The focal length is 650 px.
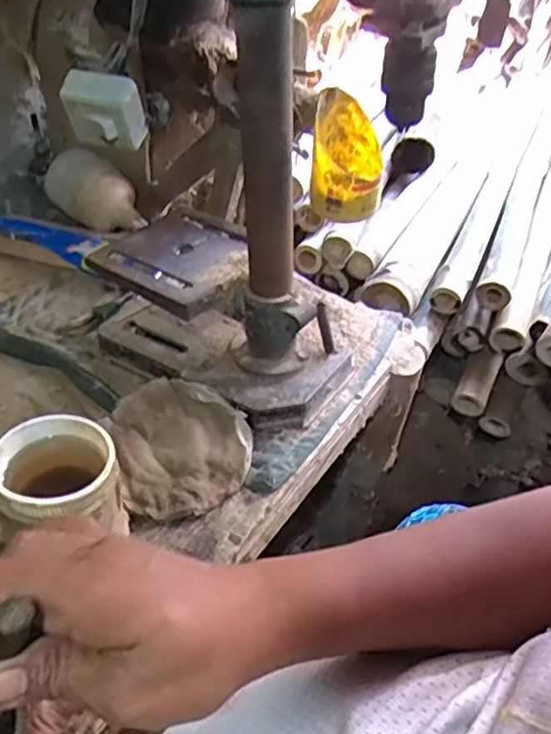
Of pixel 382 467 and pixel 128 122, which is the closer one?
pixel 128 122

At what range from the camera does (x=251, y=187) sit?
23.82 inches

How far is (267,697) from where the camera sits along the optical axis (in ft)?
1.13

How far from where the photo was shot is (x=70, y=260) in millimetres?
924

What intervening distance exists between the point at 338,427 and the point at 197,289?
0.21 meters

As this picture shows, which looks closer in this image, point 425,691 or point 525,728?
point 525,728

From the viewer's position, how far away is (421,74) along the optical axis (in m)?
0.46

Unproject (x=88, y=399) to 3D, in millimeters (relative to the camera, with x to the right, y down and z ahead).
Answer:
(-212, 36, 739)

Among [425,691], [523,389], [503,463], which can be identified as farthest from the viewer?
[503,463]

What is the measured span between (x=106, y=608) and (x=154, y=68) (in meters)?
0.76

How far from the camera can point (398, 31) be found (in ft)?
1.42

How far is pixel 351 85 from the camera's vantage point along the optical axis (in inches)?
58.65

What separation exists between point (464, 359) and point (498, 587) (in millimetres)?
708

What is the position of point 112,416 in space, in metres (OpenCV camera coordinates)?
(-0.179, 0.054, 0.716)

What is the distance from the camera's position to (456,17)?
1.89 metres

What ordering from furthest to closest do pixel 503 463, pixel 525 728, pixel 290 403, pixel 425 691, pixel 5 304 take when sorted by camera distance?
pixel 503 463 > pixel 5 304 > pixel 290 403 > pixel 425 691 > pixel 525 728

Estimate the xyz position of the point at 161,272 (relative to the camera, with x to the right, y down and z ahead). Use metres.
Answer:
(-0.124, -0.103, 0.707)

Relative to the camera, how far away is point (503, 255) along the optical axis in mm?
941

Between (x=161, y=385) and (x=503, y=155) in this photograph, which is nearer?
(x=161, y=385)

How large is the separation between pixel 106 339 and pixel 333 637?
534 mm

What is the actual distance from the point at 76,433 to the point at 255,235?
0.25m

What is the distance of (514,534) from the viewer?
34.9 cm

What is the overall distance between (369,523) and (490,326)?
14.58 inches
